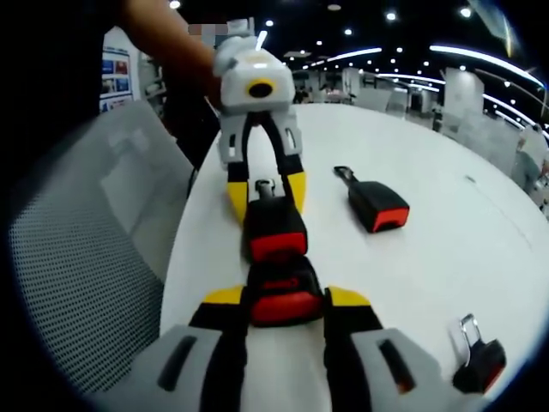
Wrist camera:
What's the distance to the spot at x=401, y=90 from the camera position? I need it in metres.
roughly 3.576 metres
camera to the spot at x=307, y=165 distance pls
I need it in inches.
roughly 12.2 inches
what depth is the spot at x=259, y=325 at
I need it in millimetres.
roughly 103 millimetres
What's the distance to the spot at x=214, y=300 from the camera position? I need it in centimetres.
roughly 8.4 centimetres
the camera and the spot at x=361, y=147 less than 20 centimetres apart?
no
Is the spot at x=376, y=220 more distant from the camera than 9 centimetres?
yes
